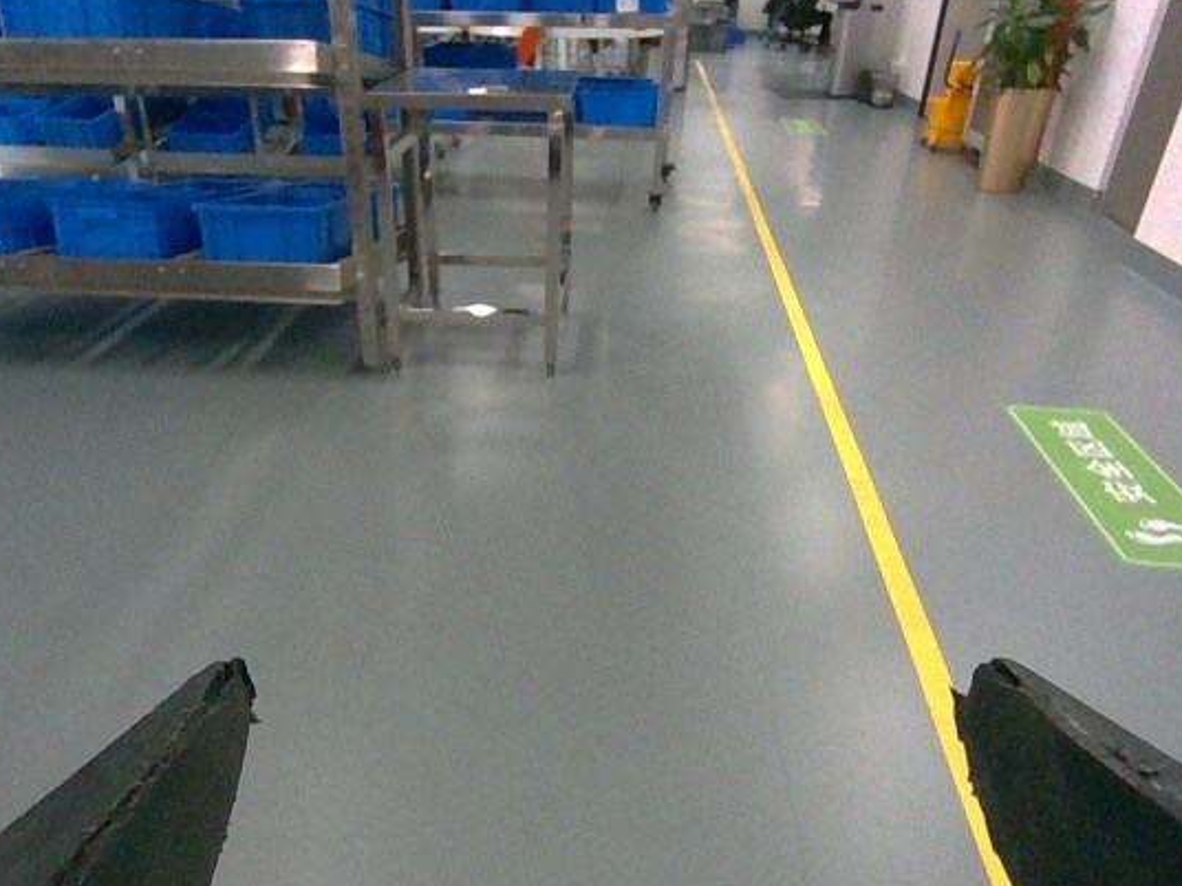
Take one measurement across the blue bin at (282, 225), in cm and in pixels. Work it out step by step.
Physical span ~ 39.0 cm
Edge pixels: (201, 233), (348, 220)
Apparent span = sqrt((348 - 201)**2 + (233 - 220)**2) = 148 px
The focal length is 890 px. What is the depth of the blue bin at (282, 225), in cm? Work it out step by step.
Distance from the camera = focal length * physical span / apparent span = 890 * 39.0 / 148 = 234.5 cm
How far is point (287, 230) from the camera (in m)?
2.316
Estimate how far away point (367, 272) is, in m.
2.461
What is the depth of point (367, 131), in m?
2.454
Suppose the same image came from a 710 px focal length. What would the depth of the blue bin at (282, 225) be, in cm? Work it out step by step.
Distance from the camera = focal length * physical span / apparent span = 710 * 39.0 / 148 = 187.1 cm
